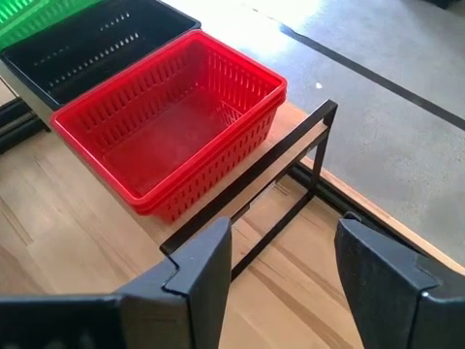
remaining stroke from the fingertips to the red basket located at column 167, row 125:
8.3 inches
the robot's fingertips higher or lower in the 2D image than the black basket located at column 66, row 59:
Lower
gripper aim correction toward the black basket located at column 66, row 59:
Left: 8.4 inches, up: 2.1 inches
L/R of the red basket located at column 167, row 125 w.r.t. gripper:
Left
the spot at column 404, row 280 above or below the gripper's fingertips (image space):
Below
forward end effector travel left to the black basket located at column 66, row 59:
10.2 inches
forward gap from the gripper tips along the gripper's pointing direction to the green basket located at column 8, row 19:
9.5 inches
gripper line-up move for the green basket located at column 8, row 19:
Left: 10.0 inches, up: 3.6 inches
